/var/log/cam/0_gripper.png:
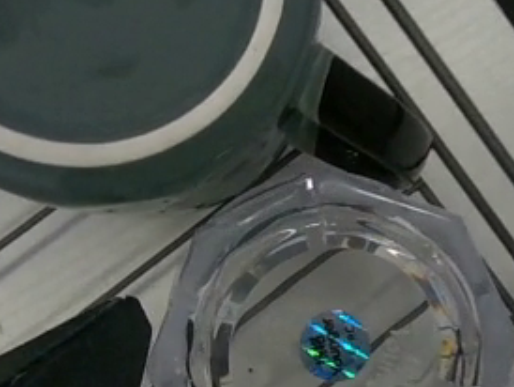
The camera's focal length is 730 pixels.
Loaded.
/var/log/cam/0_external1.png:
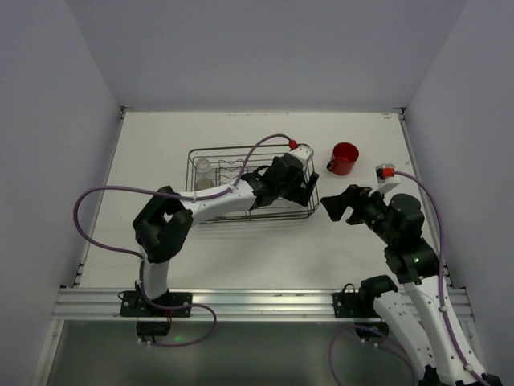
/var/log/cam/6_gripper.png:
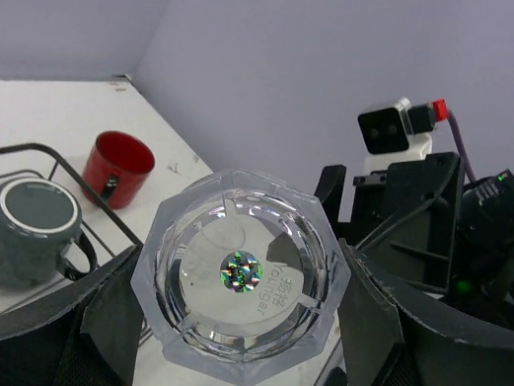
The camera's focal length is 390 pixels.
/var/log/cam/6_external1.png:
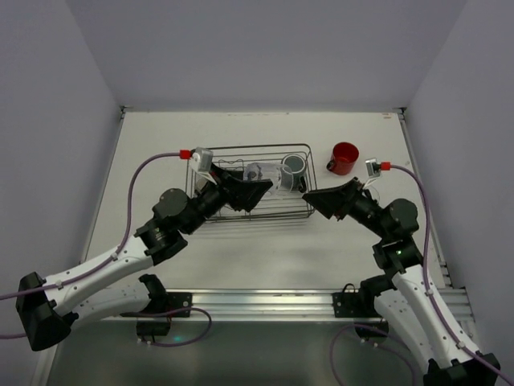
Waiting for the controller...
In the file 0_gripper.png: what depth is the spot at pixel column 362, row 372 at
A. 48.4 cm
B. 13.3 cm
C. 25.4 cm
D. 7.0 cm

B

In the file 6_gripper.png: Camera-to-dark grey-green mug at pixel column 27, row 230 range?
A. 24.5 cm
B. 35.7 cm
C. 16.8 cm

B

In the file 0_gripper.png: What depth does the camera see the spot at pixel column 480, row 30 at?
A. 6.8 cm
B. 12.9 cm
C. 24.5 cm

C

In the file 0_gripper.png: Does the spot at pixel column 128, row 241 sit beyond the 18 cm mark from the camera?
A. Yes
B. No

A

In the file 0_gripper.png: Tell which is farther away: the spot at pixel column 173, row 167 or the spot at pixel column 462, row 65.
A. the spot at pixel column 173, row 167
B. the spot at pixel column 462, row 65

B

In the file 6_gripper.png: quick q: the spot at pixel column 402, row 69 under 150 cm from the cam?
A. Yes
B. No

A

